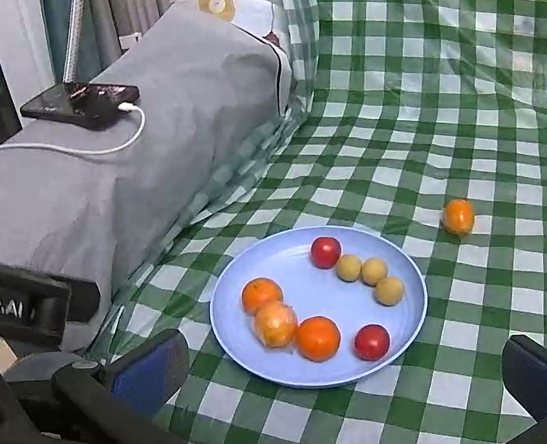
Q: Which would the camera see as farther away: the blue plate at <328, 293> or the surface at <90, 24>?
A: surface at <90, 24>
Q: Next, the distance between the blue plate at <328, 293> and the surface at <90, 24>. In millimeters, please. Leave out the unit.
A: 828
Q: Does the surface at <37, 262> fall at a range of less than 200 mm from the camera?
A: No.
